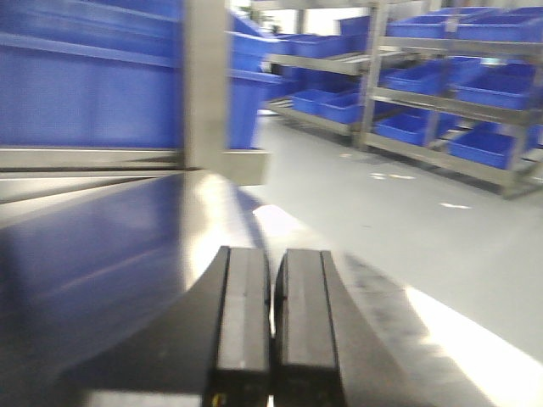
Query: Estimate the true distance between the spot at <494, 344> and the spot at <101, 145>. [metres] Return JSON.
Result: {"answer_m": 0.560}
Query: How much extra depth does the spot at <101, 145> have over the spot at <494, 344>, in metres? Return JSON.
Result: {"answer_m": 0.321}
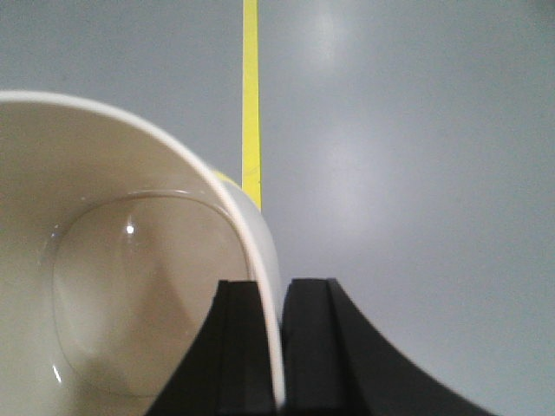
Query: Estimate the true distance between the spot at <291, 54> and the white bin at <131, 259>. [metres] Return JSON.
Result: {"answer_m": 1.534}
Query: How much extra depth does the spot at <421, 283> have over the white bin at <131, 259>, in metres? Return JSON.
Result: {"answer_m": 0.909}
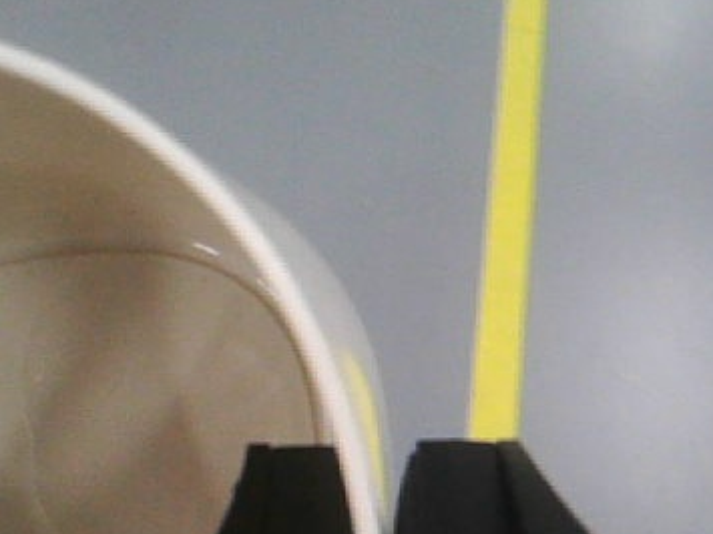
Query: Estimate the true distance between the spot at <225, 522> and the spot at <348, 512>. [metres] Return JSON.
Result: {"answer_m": 0.013}
